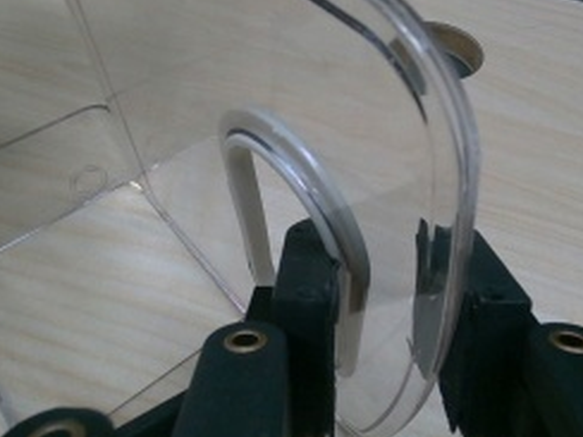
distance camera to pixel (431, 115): 6.3 centimeters.
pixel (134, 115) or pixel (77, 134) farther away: Pixel (77, 134).
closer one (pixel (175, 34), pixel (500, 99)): Pixel (175, 34).
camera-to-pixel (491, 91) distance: 25.7 centimeters.
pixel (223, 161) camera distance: 13.8 centimeters.
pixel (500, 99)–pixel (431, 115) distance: 21.6 centimeters.
